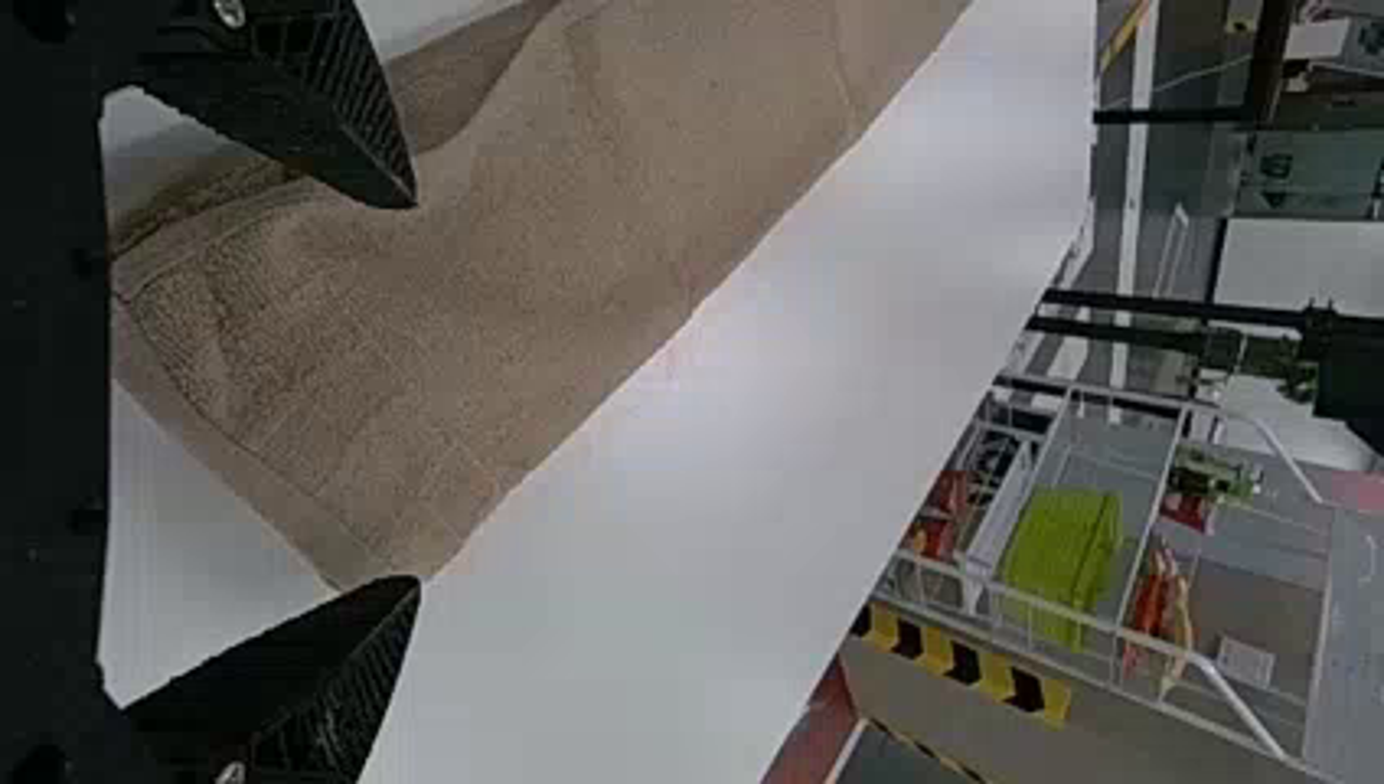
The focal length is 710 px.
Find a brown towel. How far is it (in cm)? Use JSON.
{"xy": [367, 351], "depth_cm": 24.6}
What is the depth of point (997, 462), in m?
2.33
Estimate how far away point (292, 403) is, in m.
0.23
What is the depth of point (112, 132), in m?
0.20
